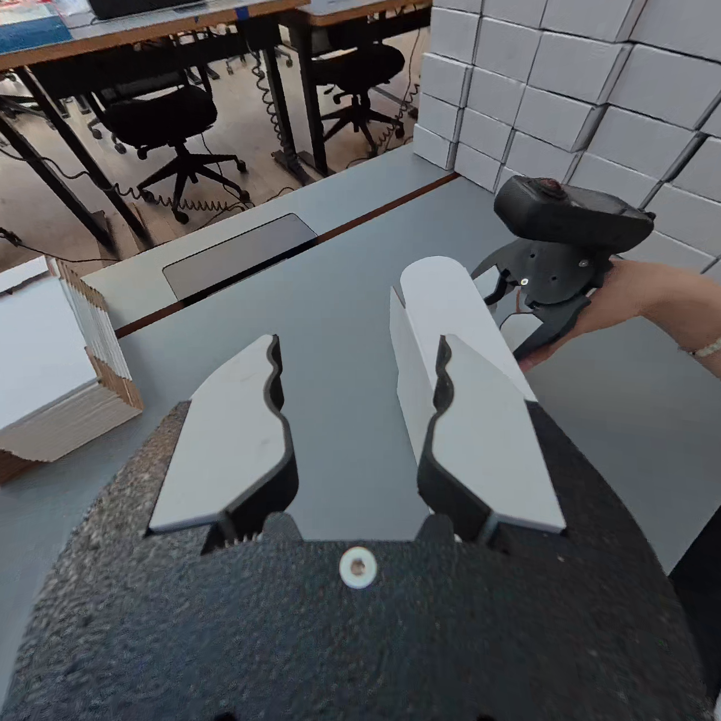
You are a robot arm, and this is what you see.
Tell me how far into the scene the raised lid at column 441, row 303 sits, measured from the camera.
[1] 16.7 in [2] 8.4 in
[2] 8.4 in
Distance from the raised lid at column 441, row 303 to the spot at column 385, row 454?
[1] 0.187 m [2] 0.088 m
[1] 0.187 m
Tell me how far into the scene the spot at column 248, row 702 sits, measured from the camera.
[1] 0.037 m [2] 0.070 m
[1] 0.037 m
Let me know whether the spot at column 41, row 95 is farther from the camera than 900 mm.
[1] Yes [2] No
[1] Yes
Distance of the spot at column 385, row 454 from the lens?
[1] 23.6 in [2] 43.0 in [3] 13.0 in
[3] 13.0 in
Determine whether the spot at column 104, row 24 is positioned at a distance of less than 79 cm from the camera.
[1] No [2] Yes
[1] No
